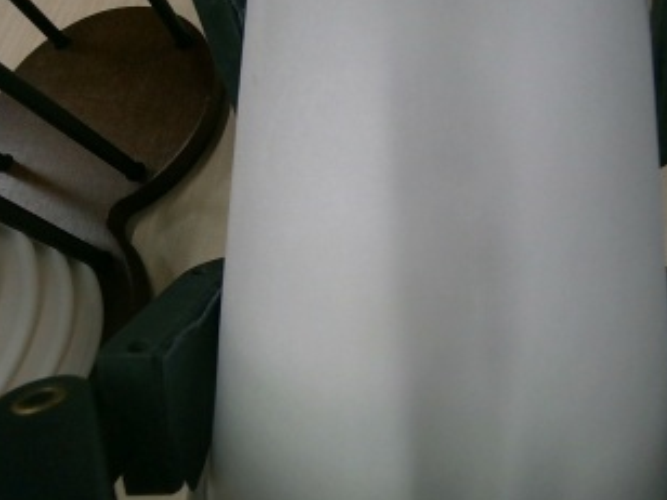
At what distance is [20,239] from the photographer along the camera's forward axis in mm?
150

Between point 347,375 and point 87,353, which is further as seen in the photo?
point 87,353

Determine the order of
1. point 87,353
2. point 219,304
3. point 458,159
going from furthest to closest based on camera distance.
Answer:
point 87,353, point 219,304, point 458,159

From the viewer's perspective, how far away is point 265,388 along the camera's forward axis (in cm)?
6.3

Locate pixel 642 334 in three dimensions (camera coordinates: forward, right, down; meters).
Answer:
(0.057, 0.040, 0.011)

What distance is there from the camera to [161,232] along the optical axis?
7.64 inches

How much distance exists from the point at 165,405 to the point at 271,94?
4.4 cm

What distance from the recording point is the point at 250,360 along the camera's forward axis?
0.07 metres

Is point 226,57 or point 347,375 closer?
point 347,375

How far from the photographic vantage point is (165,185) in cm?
19.6

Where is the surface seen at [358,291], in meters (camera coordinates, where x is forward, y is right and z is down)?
(0.056, 0.003, 0.005)

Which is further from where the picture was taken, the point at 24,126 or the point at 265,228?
the point at 24,126

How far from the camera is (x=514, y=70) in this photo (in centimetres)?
5.2

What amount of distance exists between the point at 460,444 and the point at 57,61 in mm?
250

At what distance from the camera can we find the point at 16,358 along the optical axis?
14.0 cm

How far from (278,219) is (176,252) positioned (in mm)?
138

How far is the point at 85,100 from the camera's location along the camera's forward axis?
216mm

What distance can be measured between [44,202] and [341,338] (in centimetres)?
18.5

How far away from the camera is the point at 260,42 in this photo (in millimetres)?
65

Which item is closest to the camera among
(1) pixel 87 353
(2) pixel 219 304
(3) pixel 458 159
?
(3) pixel 458 159

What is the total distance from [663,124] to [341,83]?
1.94 inches

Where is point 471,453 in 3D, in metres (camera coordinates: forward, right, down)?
(0.055, 0.016, 0.024)

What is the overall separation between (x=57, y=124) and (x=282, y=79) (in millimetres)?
128
